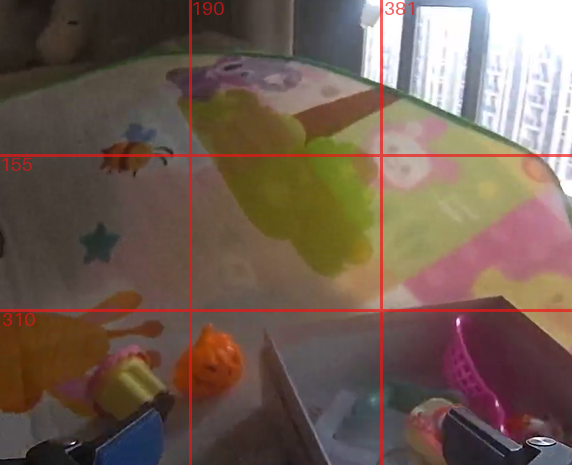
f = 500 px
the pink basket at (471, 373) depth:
313 mm
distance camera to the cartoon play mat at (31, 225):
528 mm
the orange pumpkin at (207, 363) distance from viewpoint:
341 mm
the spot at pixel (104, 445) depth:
103 mm
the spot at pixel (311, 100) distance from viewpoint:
579 mm
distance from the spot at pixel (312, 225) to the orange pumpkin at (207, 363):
216 mm
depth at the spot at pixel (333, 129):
559 mm
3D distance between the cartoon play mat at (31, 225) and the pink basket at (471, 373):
487 mm
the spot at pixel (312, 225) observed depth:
515 mm
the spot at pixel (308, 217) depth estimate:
517 mm
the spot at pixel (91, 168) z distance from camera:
533 mm
